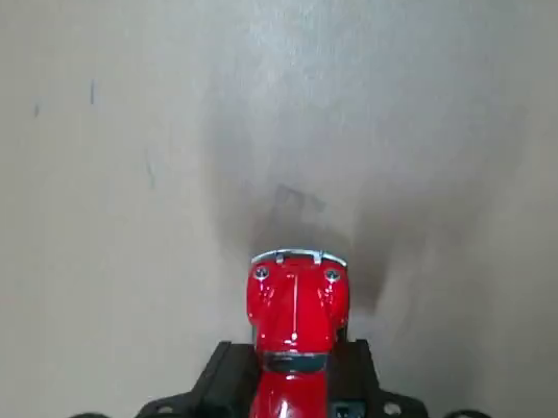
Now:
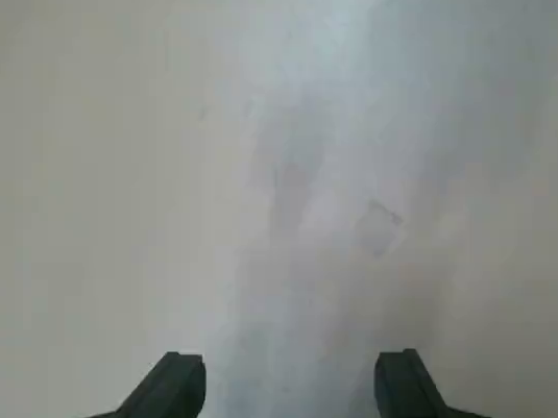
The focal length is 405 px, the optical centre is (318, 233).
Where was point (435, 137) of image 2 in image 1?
[345, 90]
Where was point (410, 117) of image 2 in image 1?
[306, 69]
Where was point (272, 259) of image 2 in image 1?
[168, 287]
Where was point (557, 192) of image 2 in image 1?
[523, 137]
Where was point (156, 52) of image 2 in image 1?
out of view
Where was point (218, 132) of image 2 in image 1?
[61, 136]
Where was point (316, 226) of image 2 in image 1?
[214, 237]
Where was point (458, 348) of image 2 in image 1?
[426, 361]
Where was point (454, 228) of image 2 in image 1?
[393, 209]
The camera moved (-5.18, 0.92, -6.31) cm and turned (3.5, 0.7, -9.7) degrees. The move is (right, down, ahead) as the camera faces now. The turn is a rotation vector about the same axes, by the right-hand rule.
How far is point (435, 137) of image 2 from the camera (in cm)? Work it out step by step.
In image 1: (345, 90)
Lens distortion: small
Without the rotation = (345, 90) rotated by (-3.5, -0.7, 9.7) degrees = (361, 123)
Disparity in x = 361 - 435 = -74 px
Pixels from centre = 361 - 318 = 43 px
Depth = (focal length · move right - pixels from centre · move ahead) / disparity = (405 · (-5.18) - 43 · (-6.31)) / (-74) = (-2097.9 - (-271.33)) / (-74) = -1826.57 / (-74) = 24.7 cm
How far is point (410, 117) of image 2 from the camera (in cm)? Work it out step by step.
In image 1: (306, 69)
Lens distortion: small
Without the rotation = (306, 69) rotated by (-3.5, -0.7, 9.7) degrees = (327, 97)
Disparity in x = 327 - 410 = -83 px
Pixels from centre = 327 - 318 = 9 px
Depth = (focal length · move right - pixels from centre · move ahead) / disparity = (405 · (-5.18) - 9 · (-6.31)) / (-83) = (-2097.9 - (-56.79)) / (-83) = -2041.11 / (-83) = 24.6 cm
